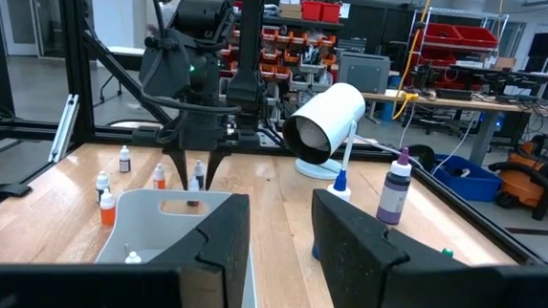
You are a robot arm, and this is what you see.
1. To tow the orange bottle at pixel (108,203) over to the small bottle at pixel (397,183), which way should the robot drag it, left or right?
right
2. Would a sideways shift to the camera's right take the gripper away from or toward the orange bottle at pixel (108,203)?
away from
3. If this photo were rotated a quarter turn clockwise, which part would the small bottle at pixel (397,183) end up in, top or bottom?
bottom
